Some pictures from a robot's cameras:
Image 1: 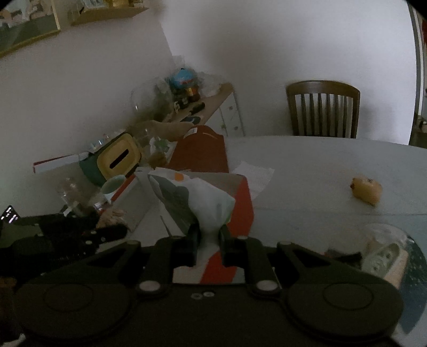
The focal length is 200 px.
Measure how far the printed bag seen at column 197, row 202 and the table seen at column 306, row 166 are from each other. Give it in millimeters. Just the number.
404
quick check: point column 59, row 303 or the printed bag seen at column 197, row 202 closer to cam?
point column 59, row 303
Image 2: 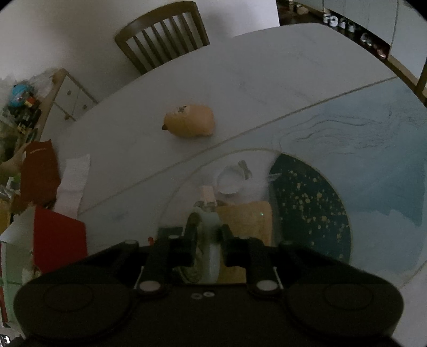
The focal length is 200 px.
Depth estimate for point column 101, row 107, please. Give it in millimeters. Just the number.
413
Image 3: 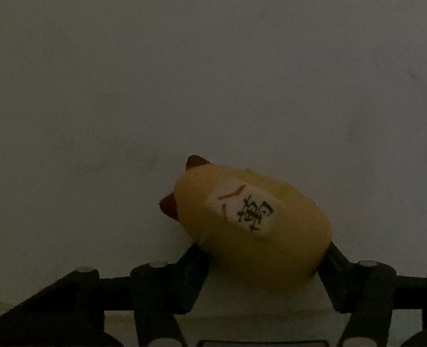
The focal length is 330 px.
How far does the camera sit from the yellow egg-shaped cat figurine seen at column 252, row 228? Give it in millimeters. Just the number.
110
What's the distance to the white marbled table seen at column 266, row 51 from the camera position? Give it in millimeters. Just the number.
207
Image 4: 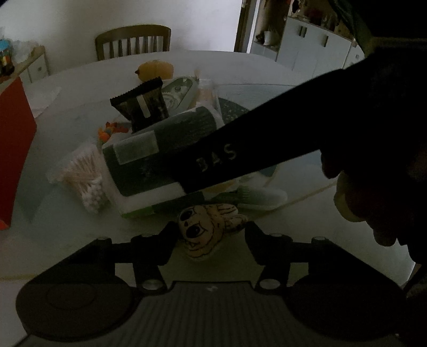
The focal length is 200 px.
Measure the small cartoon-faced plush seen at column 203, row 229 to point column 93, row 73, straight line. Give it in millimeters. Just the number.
462
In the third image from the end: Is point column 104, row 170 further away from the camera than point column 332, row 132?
yes
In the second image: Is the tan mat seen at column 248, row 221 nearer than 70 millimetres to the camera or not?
no
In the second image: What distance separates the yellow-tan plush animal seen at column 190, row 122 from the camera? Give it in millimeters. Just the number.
248
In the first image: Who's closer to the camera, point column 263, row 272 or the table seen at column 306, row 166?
point column 263, row 272
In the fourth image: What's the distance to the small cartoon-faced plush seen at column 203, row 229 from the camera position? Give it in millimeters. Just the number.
125
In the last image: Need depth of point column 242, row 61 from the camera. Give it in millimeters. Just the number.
467
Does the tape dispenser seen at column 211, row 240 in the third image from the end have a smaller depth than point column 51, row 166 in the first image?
yes
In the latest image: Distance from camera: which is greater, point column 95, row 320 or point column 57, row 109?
point column 57, row 109
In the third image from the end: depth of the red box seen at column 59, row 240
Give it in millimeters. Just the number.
220
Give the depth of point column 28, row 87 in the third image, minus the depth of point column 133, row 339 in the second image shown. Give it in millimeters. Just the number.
184
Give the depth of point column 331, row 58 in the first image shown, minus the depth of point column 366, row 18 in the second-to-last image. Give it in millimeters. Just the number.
519
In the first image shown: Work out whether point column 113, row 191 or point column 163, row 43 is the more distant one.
point column 163, row 43
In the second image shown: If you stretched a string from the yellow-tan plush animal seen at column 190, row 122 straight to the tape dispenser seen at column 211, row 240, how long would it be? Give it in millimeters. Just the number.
172
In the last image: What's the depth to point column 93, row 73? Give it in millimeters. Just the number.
366
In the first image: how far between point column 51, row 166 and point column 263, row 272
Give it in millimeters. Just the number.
621
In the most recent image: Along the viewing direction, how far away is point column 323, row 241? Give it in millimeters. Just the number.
87
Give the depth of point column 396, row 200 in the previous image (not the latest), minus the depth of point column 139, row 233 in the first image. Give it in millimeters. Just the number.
-259
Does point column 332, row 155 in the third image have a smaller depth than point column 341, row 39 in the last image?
yes
